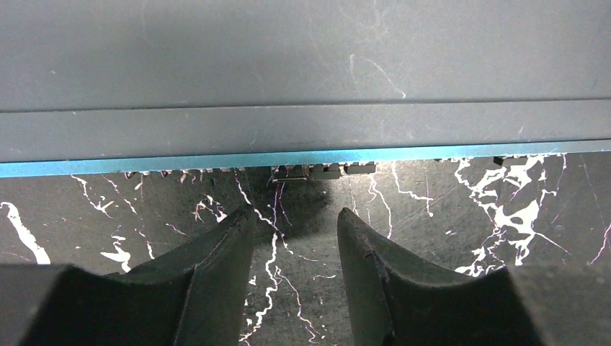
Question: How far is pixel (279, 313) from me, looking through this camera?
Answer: Approximately 185 millimeters.

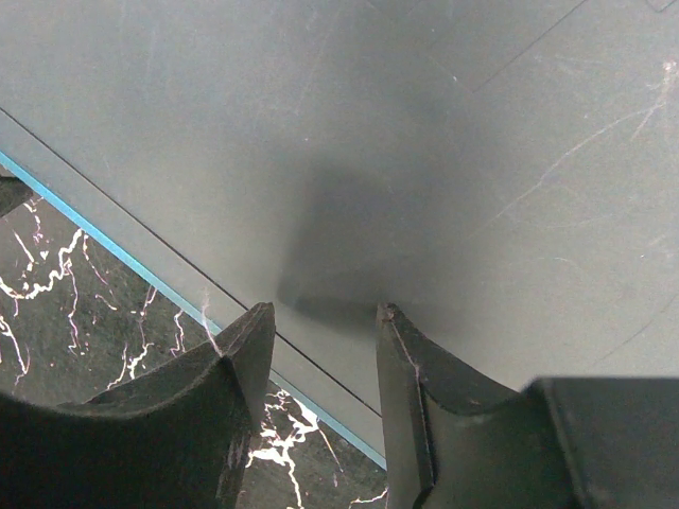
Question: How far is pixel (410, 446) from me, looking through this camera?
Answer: Approximately 77 millimeters.

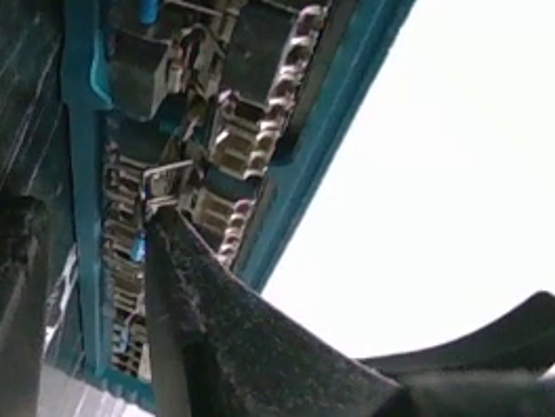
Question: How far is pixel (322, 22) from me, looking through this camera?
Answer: Approximately 112 millimeters.

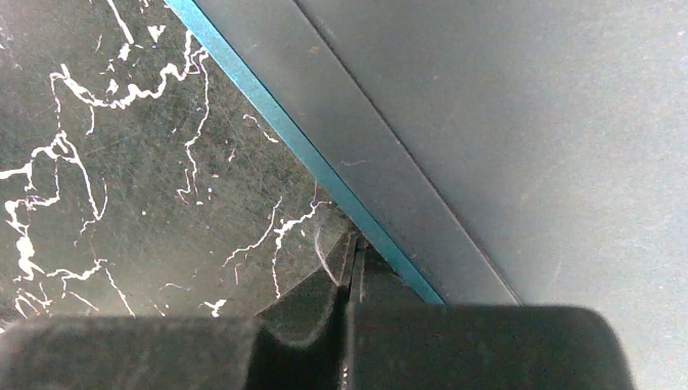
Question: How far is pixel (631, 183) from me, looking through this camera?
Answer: Approximately 71 millimeters.

